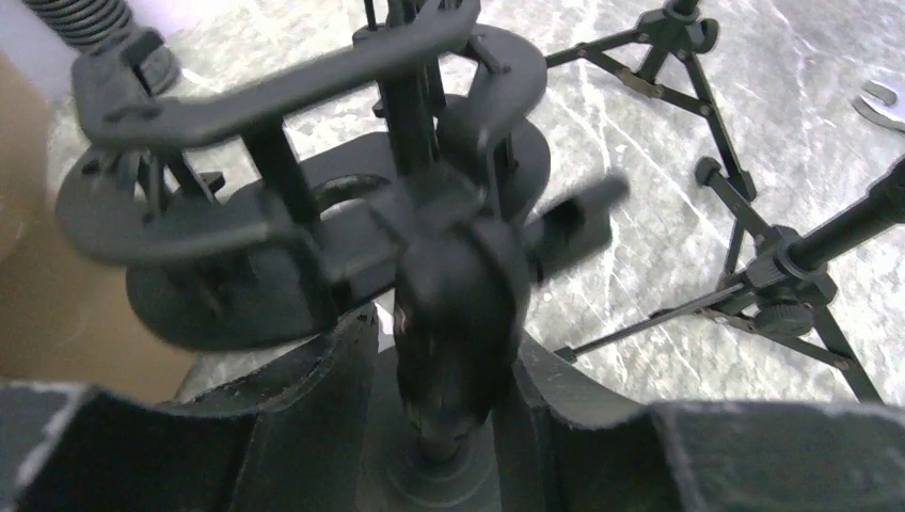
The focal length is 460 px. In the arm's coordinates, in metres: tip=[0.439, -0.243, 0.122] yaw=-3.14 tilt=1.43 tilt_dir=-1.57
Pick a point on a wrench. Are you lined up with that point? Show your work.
Wrench: at (877, 106)
Spot straight below the gripper: (432, 312)
Error right in the image: about 0.339 m
Error up in the image: about 0.228 m
Image right, in the arm's axes = (cos(yaw), sin(yaw)) = (cos(-3.14), sin(-3.14)) = (-1.000, -0.002)
Image up, in the arm's axes = (-sin(yaw), cos(yaw)) = (0.002, -1.000)
Move = error right * image right + error up * image up = 0.339 * (-1.000, -0.002) + 0.228 * (0.002, -1.000) = (-0.339, -0.229) m
Goal = tip + move = (0.439, -0.243) + (-0.339, -0.229) = (0.100, -0.472) m
Distance to move = sqrt((-0.339)^2 + (-0.229)^2) = 0.409 m
Lined up (within 0.02 m)? 0.409 >= 0.02, so no
